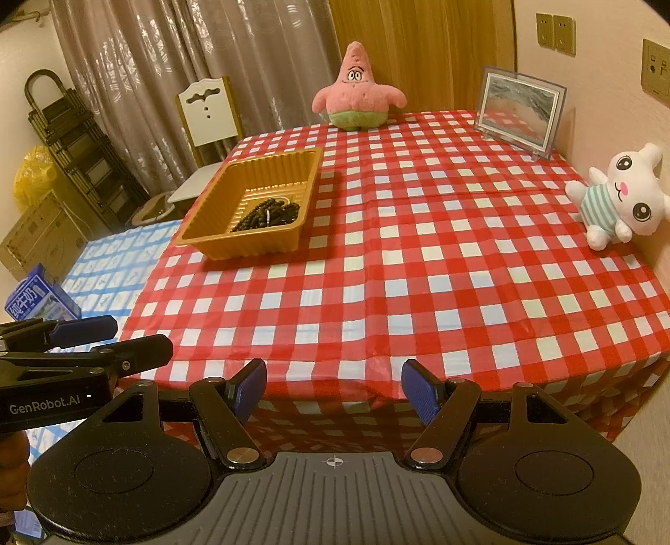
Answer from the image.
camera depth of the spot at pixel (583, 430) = 52 mm
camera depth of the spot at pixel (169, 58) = 1246 mm
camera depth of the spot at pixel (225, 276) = 454 mm
